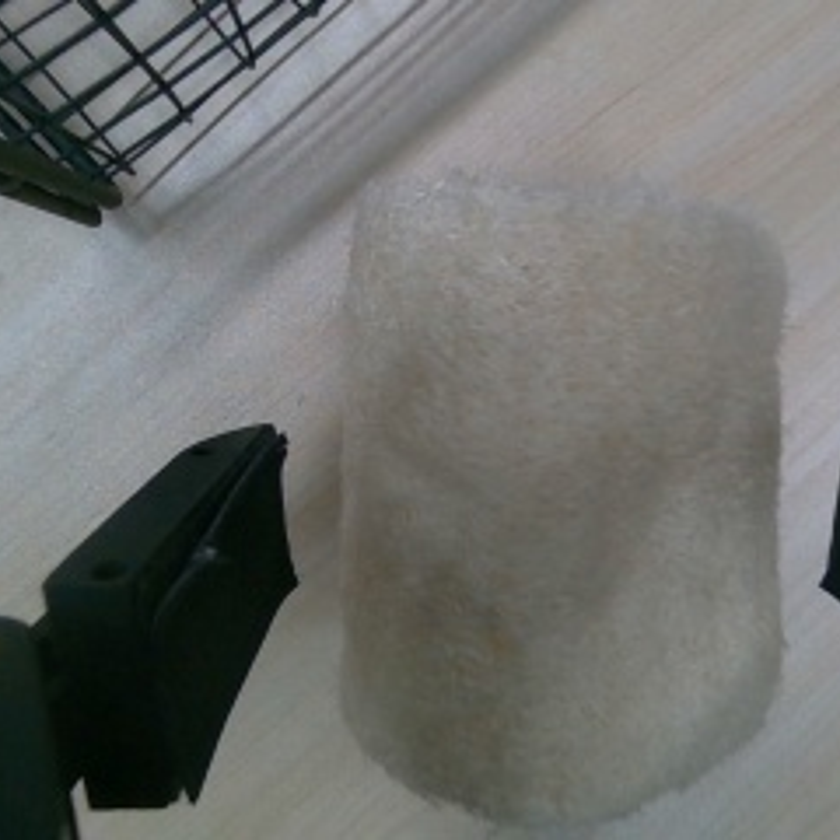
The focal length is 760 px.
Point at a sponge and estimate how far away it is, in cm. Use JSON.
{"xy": [561, 418], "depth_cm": 8.7}
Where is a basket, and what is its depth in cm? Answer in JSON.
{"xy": [15, 96], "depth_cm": 12.1}
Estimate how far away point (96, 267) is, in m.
0.131
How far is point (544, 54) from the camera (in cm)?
13.8
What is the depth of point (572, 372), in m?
0.086
